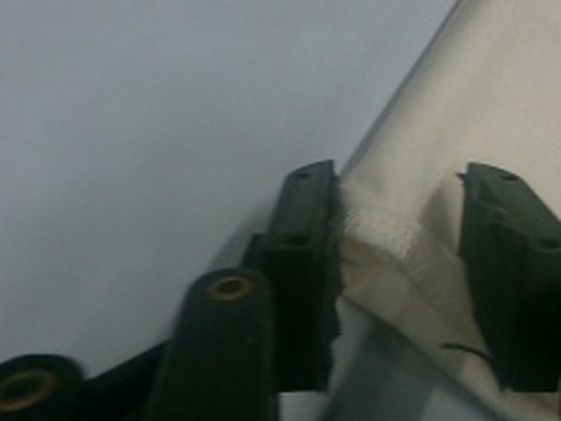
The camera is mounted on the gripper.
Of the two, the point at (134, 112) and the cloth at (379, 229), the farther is the point at (134, 112).
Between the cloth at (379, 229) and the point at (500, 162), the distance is 3.8 centimetres.
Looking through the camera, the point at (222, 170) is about 11.6 centimetres away.
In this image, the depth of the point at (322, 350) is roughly 7.9 centimetres.
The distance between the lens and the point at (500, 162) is 10.7 centimetres.
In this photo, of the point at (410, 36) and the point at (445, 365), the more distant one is the point at (410, 36).
